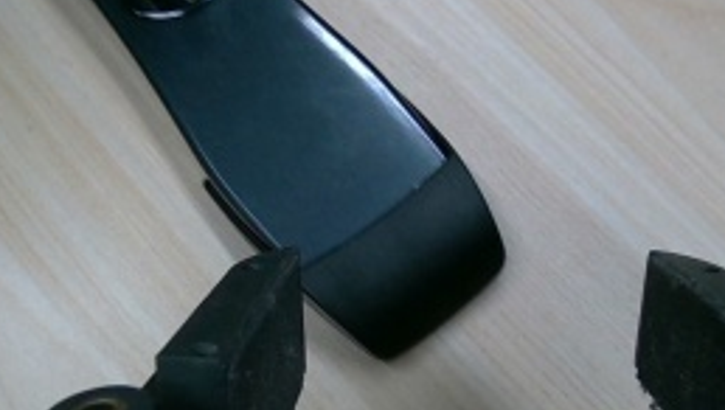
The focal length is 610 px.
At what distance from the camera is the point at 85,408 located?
67mm

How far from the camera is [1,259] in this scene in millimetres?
157

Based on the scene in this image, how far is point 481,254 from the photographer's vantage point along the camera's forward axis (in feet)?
0.452

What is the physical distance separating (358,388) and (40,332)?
76 millimetres

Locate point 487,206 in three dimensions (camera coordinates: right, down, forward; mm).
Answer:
(29, 0, 139)

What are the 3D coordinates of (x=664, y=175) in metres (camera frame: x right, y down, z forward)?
(0.078, -0.008, 0.151)

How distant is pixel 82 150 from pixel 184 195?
0.031 metres

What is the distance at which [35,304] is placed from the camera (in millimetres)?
152

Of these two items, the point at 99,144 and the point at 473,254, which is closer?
the point at 473,254

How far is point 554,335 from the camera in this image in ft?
0.453

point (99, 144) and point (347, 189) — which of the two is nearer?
point (347, 189)

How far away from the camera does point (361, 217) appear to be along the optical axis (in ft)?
0.446

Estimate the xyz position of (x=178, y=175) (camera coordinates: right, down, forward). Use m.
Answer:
(-0.046, -0.007, 0.162)

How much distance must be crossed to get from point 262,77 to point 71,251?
0.063 meters

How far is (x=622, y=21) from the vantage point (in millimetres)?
170

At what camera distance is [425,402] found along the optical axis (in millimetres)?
135

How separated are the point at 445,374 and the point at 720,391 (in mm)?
72

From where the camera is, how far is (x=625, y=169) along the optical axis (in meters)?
0.153

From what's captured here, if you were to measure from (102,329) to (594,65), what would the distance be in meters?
0.143

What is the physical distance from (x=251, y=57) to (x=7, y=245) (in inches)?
3.00
